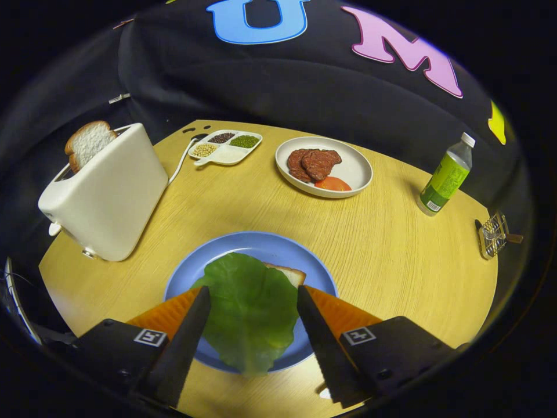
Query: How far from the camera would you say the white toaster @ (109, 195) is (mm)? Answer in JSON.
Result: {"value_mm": 180}
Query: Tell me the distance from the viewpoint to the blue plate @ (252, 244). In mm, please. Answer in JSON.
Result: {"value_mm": 237}
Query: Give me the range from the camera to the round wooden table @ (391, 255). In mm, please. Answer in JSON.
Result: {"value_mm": 252}
